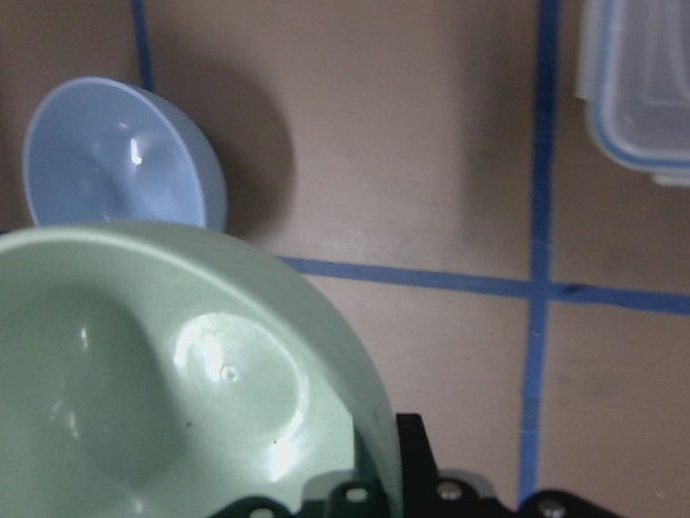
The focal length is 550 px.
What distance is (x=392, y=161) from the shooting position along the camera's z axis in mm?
301

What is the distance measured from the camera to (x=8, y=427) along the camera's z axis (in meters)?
0.168

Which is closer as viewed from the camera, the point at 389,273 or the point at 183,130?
the point at 183,130

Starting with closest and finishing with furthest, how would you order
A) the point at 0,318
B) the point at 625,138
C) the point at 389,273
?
the point at 0,318 → the point at 625,138 → the point at 389,273

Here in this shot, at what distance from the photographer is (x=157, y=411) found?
19.8 centimetres

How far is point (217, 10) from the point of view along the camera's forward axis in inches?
12.55

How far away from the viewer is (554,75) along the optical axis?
0.258 m

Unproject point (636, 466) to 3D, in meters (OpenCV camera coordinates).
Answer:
(0.154, 0.110, 0.290)

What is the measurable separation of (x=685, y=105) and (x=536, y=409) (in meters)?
0.174

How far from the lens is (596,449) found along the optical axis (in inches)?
11.70

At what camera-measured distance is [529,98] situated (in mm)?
265

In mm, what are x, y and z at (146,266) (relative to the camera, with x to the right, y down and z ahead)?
(-60, 2, 167)

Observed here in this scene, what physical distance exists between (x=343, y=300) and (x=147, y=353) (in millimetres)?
158

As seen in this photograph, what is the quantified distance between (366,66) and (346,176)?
0.061 meters

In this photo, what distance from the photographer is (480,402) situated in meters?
0.318

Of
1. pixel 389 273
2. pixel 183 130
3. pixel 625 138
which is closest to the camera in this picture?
pixel 625 138

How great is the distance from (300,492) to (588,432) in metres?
0.184

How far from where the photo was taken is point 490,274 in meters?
0.296

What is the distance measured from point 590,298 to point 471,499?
197mm

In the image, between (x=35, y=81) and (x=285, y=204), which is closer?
(x=285, y=204)

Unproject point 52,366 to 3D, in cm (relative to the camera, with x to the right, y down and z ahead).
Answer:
(-9.4, 3.5, 17.7)

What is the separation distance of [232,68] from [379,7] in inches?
3.82
